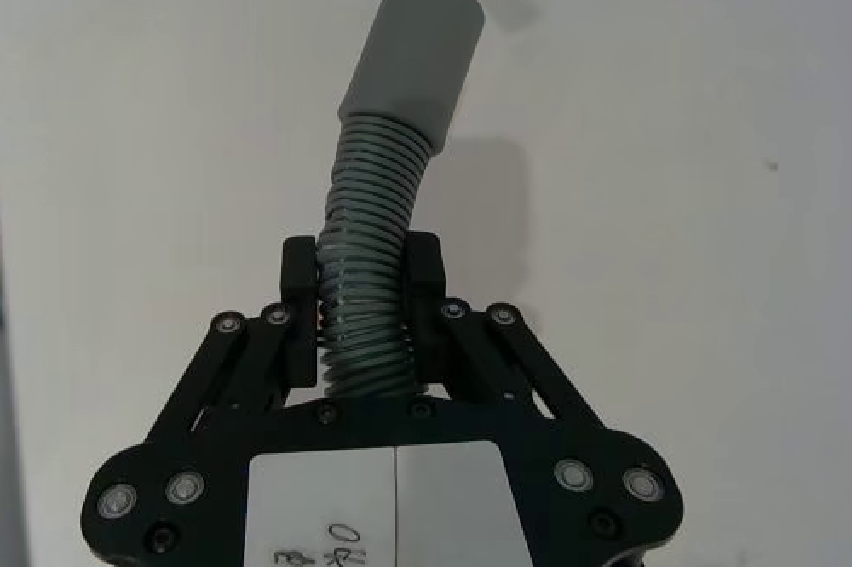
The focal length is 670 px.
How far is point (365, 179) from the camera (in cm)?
16.1
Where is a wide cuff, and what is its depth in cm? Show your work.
Position in the image: (414, 60)
Edges: (365, 42), (465, 77)
Apparent size = sqrt((465 - 365)**2 + (77 - 42)**2) = 106 px
True size ~ 2.7 cm
Distance = focal length * true size / apparent size = 670 * 2.7 / 106 = 17.1 cm
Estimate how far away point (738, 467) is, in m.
0.235
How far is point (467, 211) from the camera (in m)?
0.280
